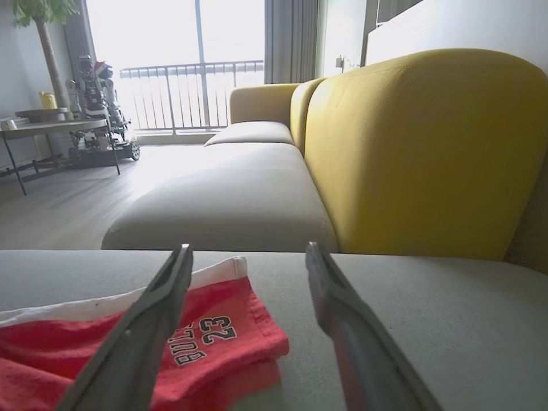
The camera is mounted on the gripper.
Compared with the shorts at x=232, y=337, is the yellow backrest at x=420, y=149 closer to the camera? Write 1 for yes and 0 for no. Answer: 0
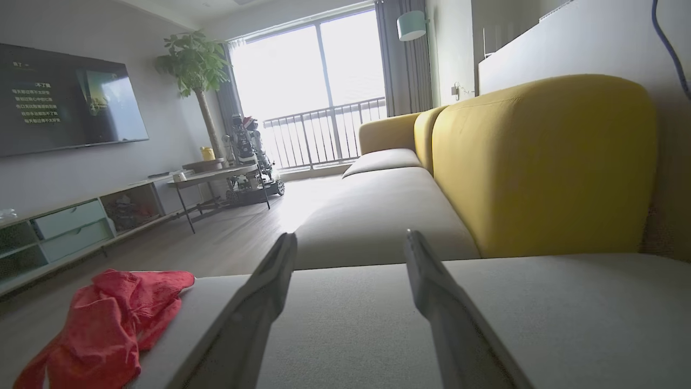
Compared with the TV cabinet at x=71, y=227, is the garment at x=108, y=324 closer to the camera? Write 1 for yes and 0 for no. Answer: 1
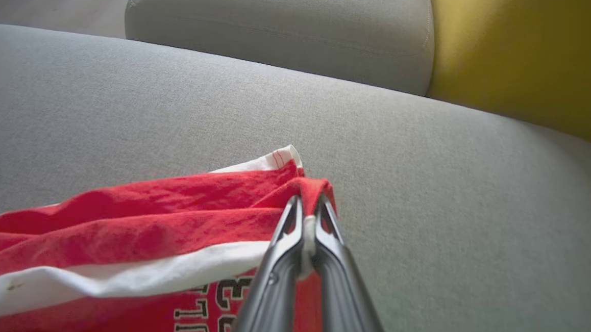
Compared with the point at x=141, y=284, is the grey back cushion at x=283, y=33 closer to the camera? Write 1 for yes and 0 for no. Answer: 0
